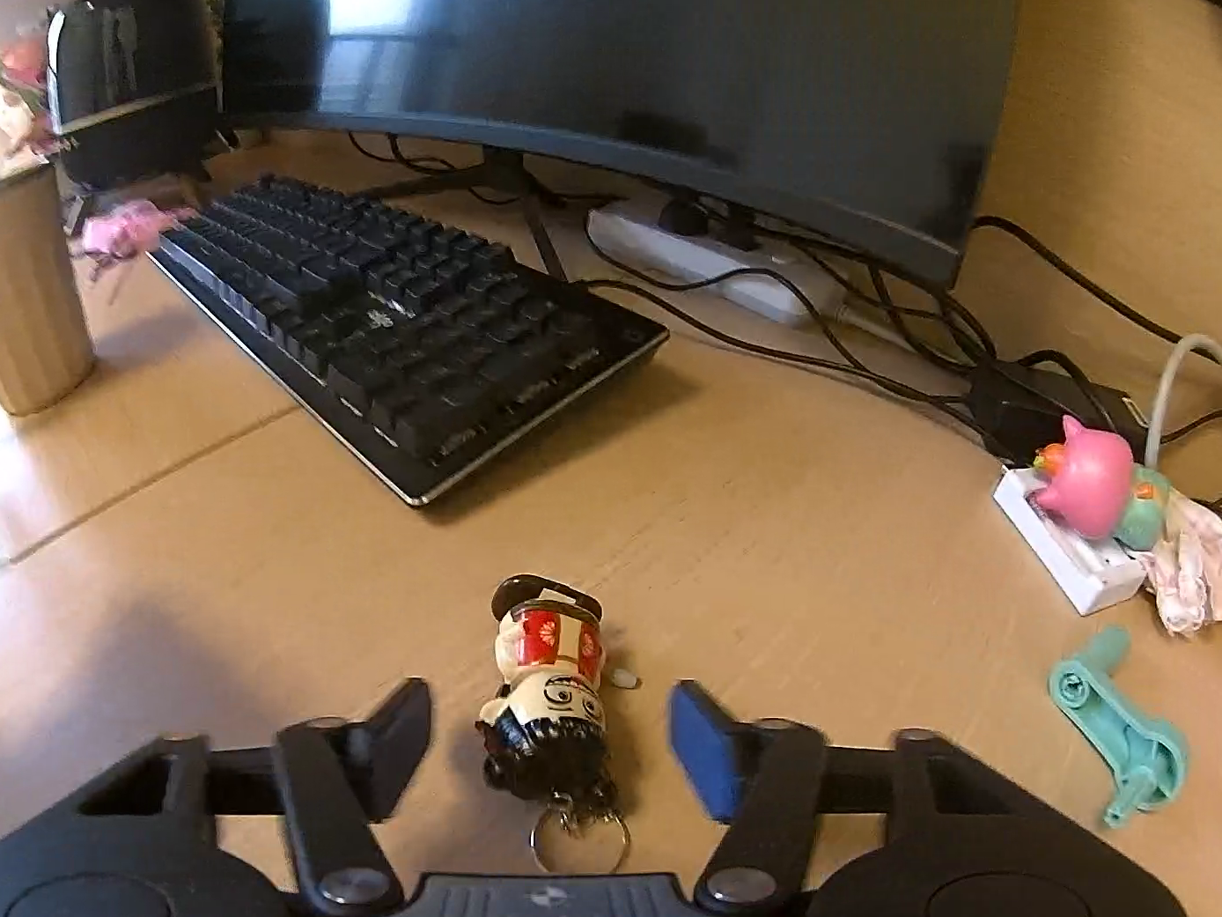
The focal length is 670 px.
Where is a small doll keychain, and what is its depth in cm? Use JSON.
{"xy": [548, 683], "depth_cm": 16.1}
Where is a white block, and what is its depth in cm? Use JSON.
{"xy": [1084, 565], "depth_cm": 21.3}
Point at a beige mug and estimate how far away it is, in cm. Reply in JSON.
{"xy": [11, 295], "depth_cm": 25.2}
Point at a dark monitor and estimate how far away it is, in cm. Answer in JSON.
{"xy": [716, 75], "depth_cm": 23.9}
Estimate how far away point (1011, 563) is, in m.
0.232
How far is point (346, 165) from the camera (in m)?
0.563
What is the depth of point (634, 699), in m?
0.191
